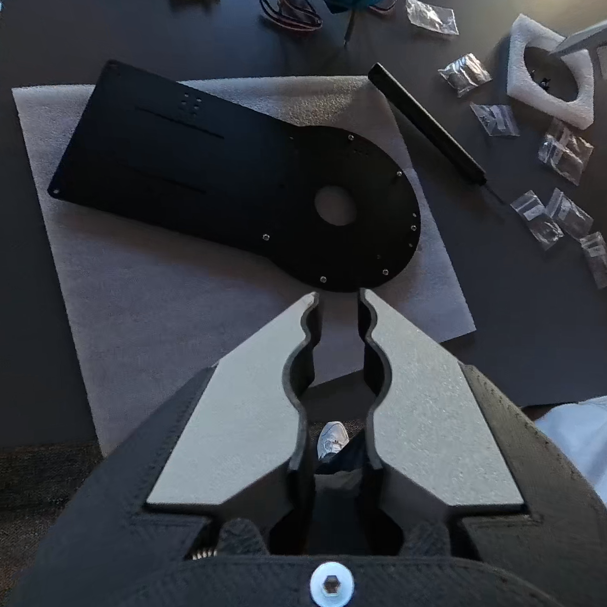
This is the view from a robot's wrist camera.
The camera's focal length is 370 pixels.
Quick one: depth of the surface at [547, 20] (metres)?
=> 0.487
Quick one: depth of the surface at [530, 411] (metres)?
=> 0.327
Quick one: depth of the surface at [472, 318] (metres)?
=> 0.334
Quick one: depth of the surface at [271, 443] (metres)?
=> 0.074
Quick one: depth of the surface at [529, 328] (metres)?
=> 0.344
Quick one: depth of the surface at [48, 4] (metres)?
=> 0.345
